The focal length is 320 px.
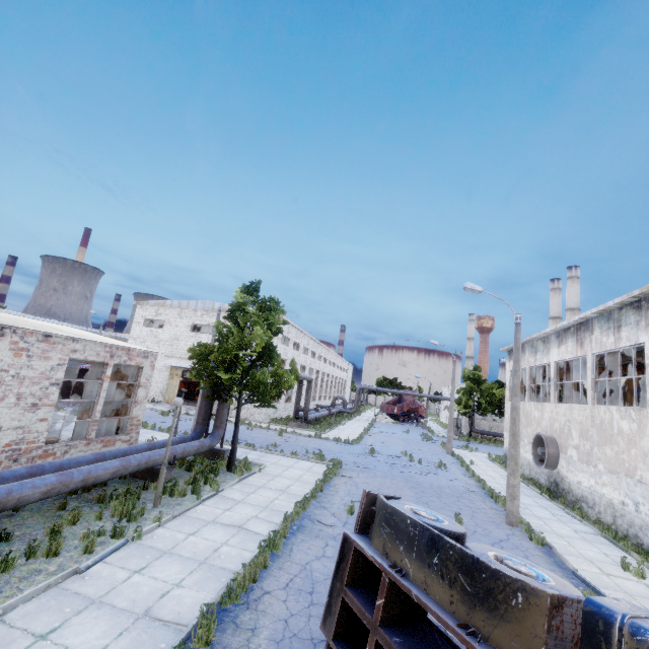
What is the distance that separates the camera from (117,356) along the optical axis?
45.4ft

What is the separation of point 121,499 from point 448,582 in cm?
1005

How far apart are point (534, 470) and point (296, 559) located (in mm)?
20218

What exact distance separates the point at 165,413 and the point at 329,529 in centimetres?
2230

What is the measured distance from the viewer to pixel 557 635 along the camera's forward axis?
3205 millimetres

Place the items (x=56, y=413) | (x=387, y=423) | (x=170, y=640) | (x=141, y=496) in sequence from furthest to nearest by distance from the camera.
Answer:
(x=387, y=423) → (x=56, y=413) → (x=141, y=496) → (x=170, y=640)

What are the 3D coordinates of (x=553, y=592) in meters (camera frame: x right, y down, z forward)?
(2.32, 2.73, 3.30)

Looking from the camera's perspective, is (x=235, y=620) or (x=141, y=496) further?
(x=141, y=496)

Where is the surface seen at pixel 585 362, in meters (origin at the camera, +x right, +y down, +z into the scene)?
(17.93, 2.61, 22.28)

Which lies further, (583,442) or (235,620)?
(583,442)

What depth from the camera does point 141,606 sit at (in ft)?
20.2

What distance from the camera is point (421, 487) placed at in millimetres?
17203

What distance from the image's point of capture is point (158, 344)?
124 ft

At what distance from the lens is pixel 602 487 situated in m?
14.8

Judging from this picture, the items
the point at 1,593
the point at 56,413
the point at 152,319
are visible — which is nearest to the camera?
the point at 1,593

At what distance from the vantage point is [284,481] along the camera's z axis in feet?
49.2

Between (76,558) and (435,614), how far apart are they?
801 cm

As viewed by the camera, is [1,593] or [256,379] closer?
[1,593]

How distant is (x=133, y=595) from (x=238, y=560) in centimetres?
243

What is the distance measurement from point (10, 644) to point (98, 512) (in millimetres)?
4401

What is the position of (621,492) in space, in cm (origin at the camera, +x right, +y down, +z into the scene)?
(1246, 705, 1363)

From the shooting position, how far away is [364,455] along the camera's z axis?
76.9ft

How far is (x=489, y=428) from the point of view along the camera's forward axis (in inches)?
1917
